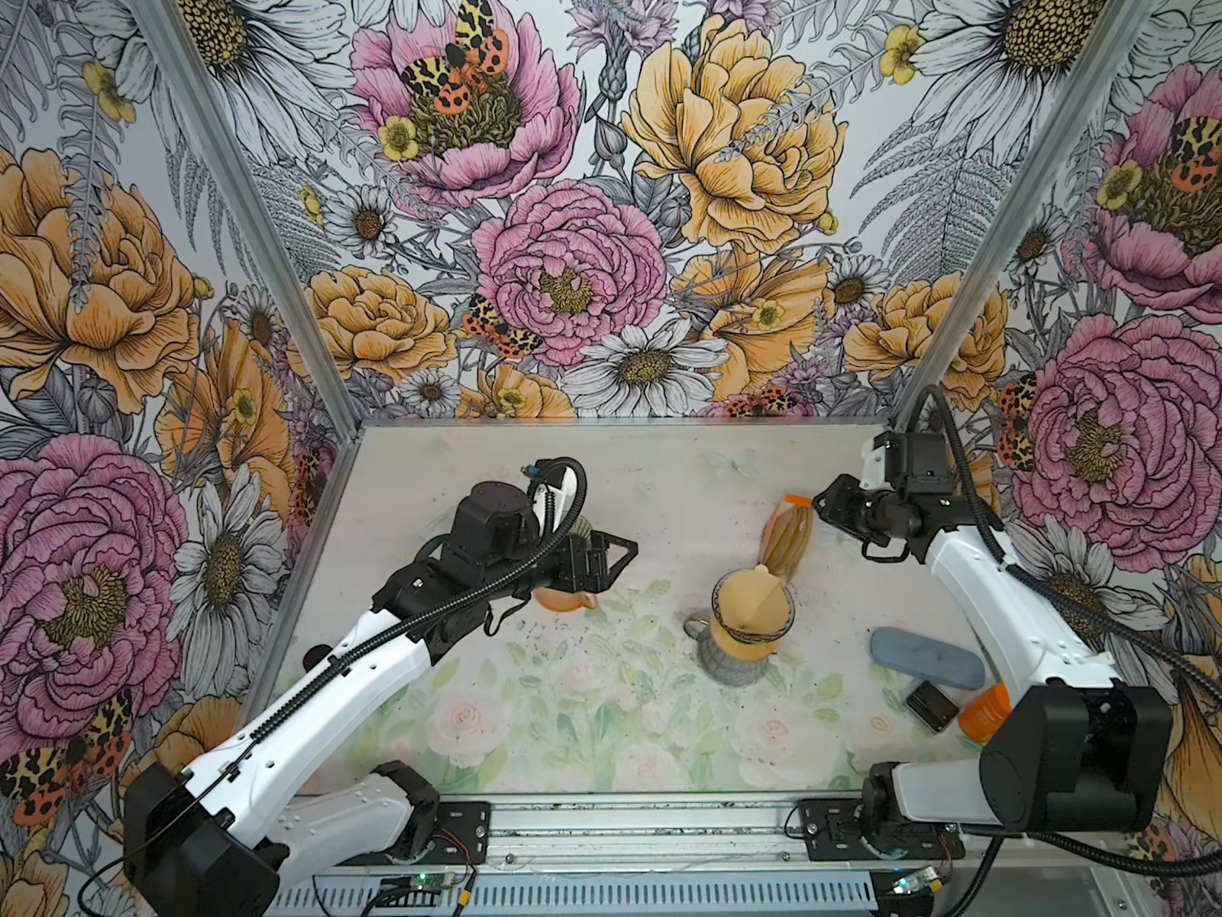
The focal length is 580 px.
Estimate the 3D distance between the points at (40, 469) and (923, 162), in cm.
120.1
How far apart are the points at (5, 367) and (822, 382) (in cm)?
122.7
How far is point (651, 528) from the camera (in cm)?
107.9
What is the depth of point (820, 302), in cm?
107.8
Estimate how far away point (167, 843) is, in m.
0.43
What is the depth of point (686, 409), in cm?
127.5
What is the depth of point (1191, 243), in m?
0.67
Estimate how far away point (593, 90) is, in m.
0.82
